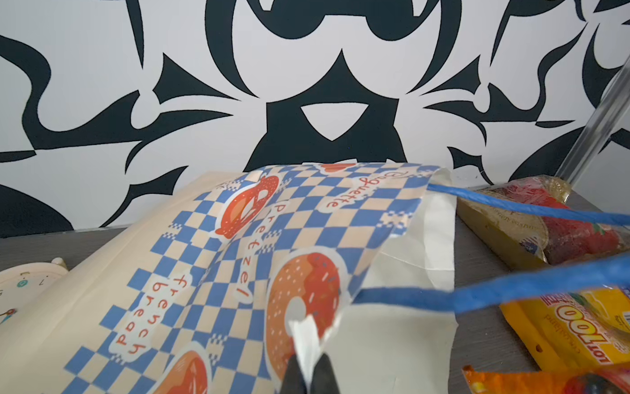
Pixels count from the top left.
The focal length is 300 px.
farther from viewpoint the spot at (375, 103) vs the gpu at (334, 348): Can't see any gpu
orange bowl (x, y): Can't see any orange bowl
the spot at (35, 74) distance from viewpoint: 36.7 cm
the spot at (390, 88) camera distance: 51.2 cm
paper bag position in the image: (190, 270)
